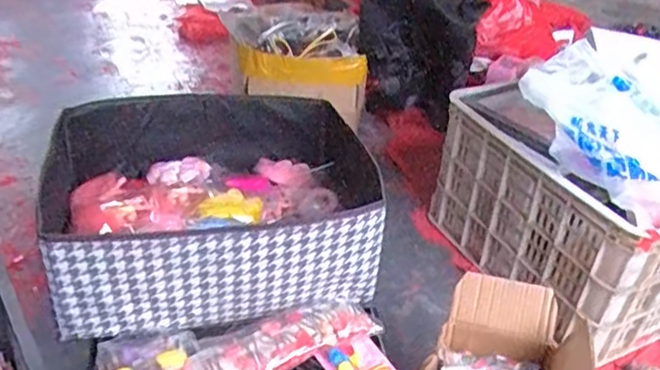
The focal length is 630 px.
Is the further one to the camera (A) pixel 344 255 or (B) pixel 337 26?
(B) pixel 337 26

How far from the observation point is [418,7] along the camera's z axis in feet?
4.70

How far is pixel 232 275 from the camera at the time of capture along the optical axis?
0.76m

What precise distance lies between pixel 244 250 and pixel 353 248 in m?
0.14

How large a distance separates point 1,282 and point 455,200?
837mm

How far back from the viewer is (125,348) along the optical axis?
2.527ft

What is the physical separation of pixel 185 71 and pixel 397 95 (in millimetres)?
675

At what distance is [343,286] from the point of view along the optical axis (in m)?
0.84

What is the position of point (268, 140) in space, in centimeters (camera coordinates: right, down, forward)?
(-9.8, -7.1, 100.7)

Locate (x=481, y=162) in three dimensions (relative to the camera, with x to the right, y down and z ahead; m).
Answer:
(0.291, -0.044, 1.193)

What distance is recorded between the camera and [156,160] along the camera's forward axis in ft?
3.20

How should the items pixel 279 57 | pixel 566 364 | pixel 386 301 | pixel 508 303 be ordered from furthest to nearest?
pixel 279 57
pixel 386 301
pixel 508 303
pixel 566 364

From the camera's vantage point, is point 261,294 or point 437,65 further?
point 437,65

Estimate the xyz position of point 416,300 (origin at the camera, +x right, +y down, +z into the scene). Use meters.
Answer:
(0.165, 0.220, 1.185)

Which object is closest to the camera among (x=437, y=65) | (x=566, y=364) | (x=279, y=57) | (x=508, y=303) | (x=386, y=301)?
(x=566, y=364)

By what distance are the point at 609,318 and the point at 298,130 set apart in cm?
59.3

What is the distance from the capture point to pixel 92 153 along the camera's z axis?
3.002 ft

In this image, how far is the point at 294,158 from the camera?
3.322 feet

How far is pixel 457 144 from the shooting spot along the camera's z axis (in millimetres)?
1233

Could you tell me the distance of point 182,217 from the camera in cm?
88.6

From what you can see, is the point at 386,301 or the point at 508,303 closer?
the point at 508,303

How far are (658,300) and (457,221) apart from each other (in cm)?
41.5

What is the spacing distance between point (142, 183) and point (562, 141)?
66.8 centimetres
